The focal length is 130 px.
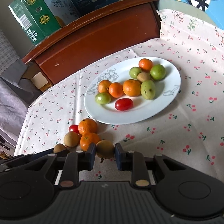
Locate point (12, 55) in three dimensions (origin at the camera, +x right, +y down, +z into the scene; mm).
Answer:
(-536, -316, 488)

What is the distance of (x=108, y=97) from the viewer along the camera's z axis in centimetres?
24.5

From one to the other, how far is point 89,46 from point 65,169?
15.58 inches

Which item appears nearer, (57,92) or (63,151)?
(63,151)

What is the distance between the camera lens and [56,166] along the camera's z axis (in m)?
0.082

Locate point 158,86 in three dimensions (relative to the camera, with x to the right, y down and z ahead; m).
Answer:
(0.087, -0.047, 0.226)

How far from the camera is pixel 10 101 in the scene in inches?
19.19

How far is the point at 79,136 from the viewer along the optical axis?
225 millimetres

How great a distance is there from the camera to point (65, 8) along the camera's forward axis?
1.170 ft

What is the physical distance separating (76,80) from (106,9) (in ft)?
0.816

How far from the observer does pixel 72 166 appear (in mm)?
72

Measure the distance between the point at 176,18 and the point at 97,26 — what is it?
23.4 centimetres

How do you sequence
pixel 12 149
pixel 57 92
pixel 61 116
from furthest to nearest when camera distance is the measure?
pixel 12 149 > pixel 57 92 > pixel 61 116

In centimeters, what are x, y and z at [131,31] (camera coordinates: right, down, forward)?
(6.7, -26.1, 35.5)

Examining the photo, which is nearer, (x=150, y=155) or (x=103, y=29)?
(x=150, y=155)

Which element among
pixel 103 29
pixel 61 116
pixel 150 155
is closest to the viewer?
pixel 150 155

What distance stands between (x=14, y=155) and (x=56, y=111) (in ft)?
0.635

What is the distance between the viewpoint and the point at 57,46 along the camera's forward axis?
351 millimetres

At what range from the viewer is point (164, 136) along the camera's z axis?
0.166 meters

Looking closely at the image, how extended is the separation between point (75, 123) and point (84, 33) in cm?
27.8

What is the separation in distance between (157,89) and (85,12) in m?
0.557

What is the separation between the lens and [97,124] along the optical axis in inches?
8.77

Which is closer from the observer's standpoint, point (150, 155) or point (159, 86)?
point (150, 155)
